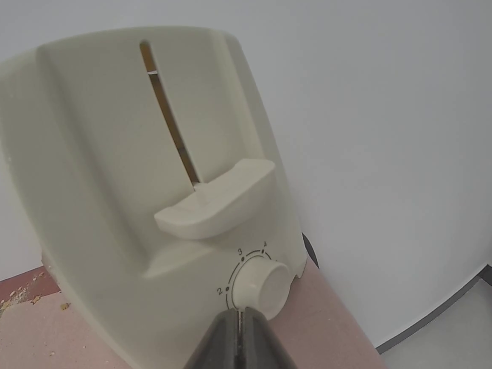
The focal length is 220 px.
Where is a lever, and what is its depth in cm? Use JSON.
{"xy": [217, 199], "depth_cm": 7.8}
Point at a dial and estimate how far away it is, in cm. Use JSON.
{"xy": [261, 286], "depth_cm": 9.6}
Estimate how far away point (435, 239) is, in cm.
40.6
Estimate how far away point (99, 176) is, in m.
0.062
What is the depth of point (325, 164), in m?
0.310
